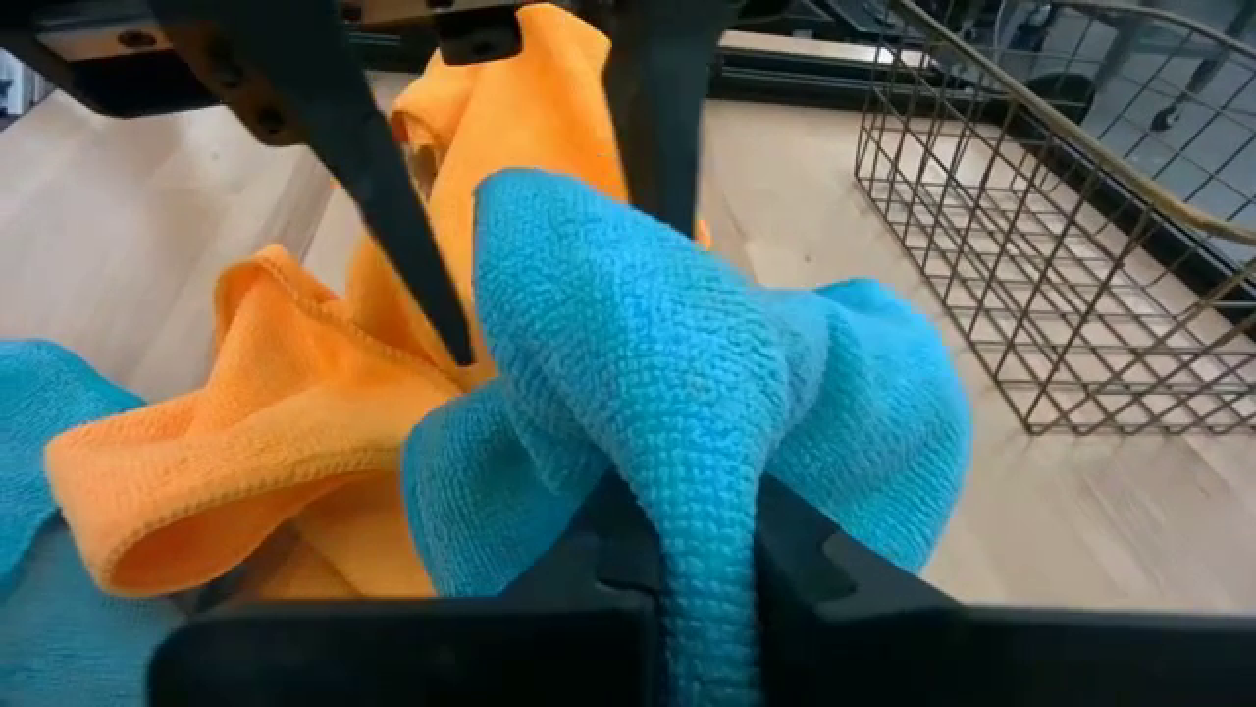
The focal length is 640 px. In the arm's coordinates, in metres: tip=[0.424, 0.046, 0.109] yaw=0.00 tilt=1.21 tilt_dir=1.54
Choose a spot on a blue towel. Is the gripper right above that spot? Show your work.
Blue towel: at (695, 380)
Where the gripper would land: (694, 466)
Error right in the picture: about -0.004 m
Error up in the picture: about -0.009 m, after correcting for the viewing angle (in raw pixels, the point is above the landing spot)
Picture right, in the arm's axes = (cos(yaw), sin(yaw)) = (cos(0.00), sin(0.00)) = (1.000, 0.000)
Picture up, in the arm's axes = (-sin(yaw), cos(yaw)) = (0.000, 1.000)
Move = error right * picture right + error up * picture up = -0.004 * (1.000, 0.000) + (-0.009) * (0.000, 1.000) = (-0.004, -0.009) m
Target = tip + move = (0.424, 0.046) + (-0.004, -0.009) = (0.420, 0.037) m
Distance to move = sqrt((-0.004)^2 + (-0.009)^2) = 0.010 m
Lined up (within 0.02 m)? 0.010 < 0.02, so yes
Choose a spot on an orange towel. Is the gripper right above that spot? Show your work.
Orange towel: at (256, 458)
Where the gripper would land: (694, 466)
Error right in the picture: about -0.100 m
Error up in the picture: about 0.032 m
Picture right, in the arm's axes = (cos(yaw), sin(yaw)) = (cos(0.00), sin(0.00)) = (1.000, 0.000)
Picture up, in the arm's axes = (-sin(yaw), cos(yaw)) = (0.000, 1.000)
Move = error right * picture right + error up * picture up = -0.100 * (1.000, 0.000) + 0.032 * (0.000, 1.000) = (-0.100, 0.032) m
Target = tip + move = (0.424, 0.046) + (-0.100, 0.032) = (0.324, 0.078) m
Distance to move = sqrt((-0.100)^2 + 0.032^2) = 0.105 m
Lined up (within 0.02 m)? 0.105 >= 0.02, so no
